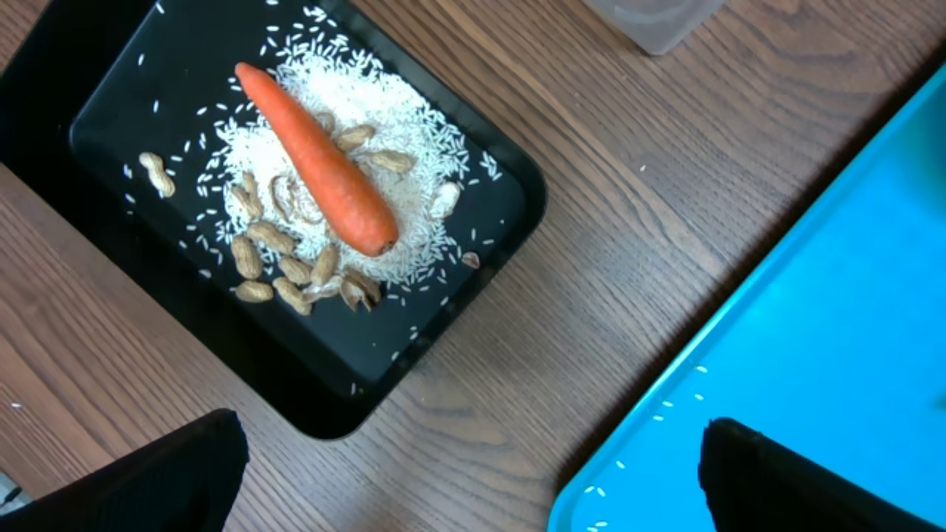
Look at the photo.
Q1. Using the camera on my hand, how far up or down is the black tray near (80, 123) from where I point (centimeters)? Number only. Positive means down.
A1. -2.4

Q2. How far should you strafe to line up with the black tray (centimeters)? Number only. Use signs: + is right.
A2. -23.9

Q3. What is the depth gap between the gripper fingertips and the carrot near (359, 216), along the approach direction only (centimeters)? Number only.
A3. 15.3

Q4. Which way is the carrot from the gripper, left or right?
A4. left

